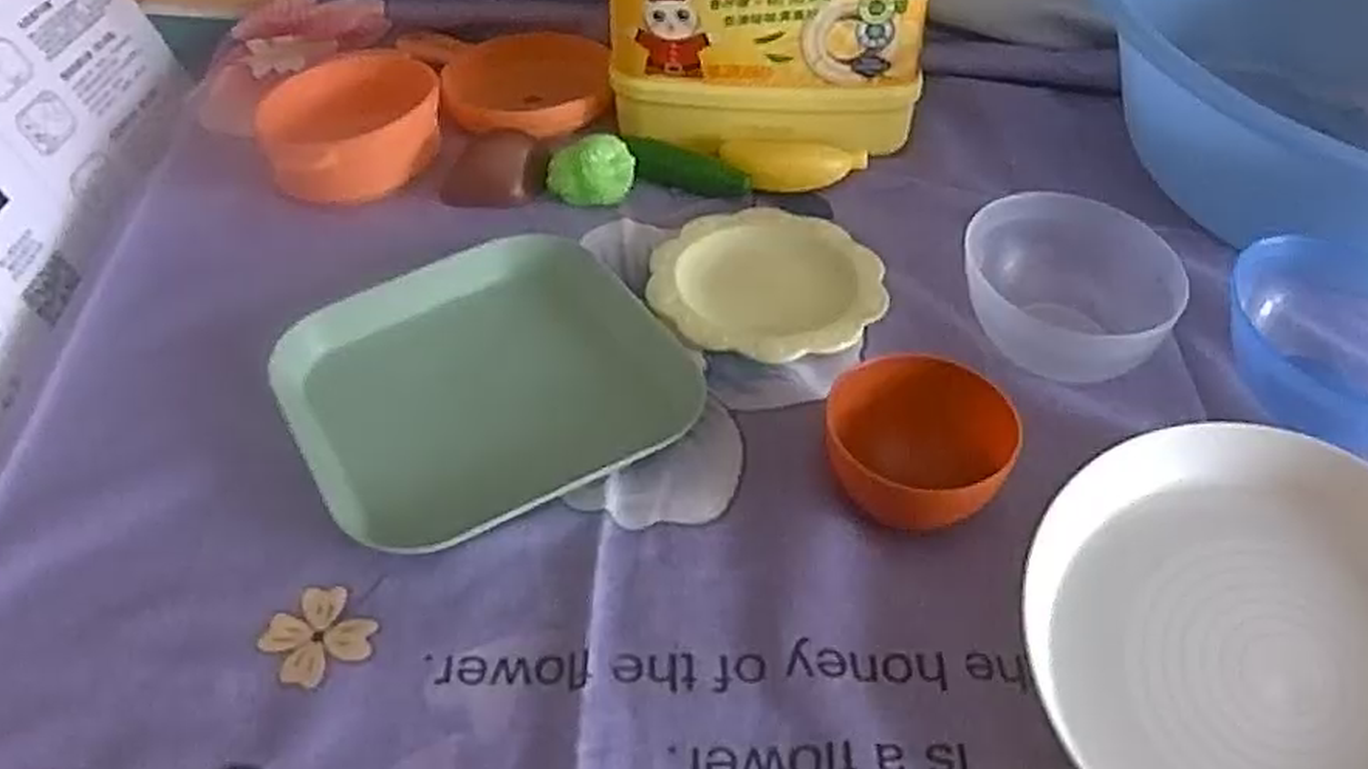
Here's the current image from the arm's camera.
If this photo were flipped vertically, which side would the orange bowl at pixel (921, 438) be on, left or right?
a. left b. right
b.
If the orange bowl at pixel (921, 438) were pushed to the right in the image, would it end up nearer the photo's centre?
a. yes b. no
b.
